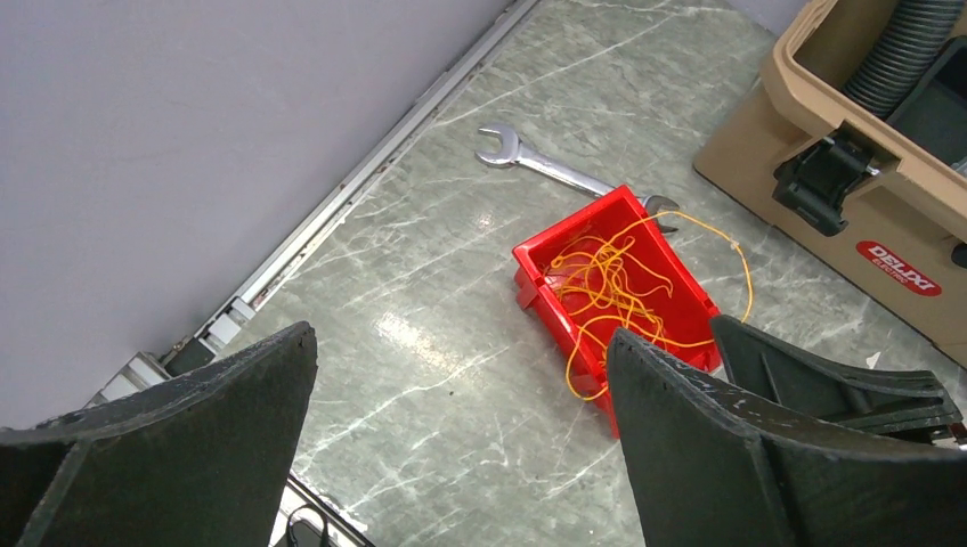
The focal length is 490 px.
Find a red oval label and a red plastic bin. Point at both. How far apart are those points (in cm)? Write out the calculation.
Red oval label: at (884, 259), depth ≈ 44.5 cm
Red plastic bin: at (687, 308), depth ≈ 42.2 cm
Gap across the image ≈ 19.6 cm
Depth gap = 44.5 - 42.2 = 2.3 cm
Distance = √(gap across the image² + depth gap²) = √(19.6² + 2.3²) = 19.7 cm
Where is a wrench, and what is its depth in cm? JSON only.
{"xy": [514, 154], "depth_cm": 50.6}
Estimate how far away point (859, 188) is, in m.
0.376
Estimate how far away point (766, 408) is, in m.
0.086
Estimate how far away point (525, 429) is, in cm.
44.2
